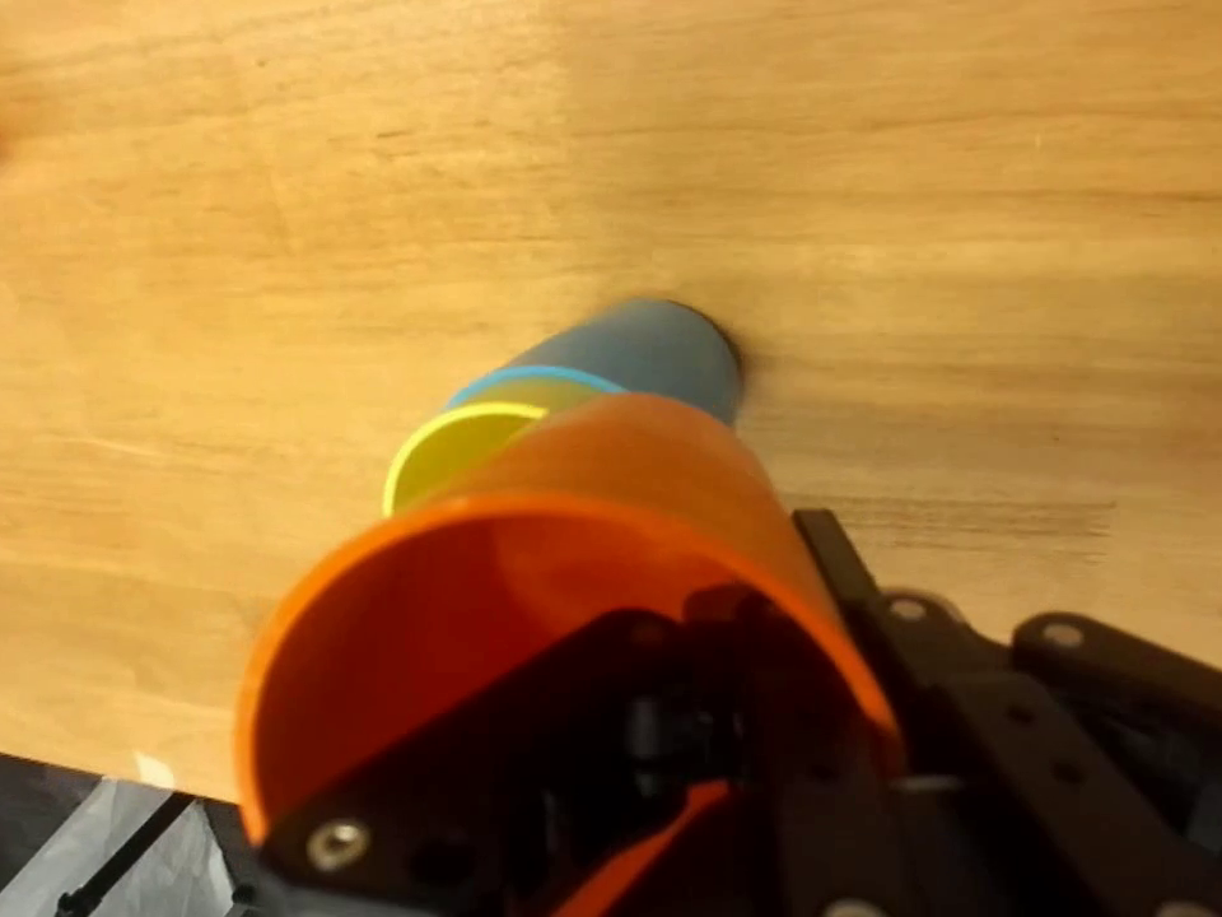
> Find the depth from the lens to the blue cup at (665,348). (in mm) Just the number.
242
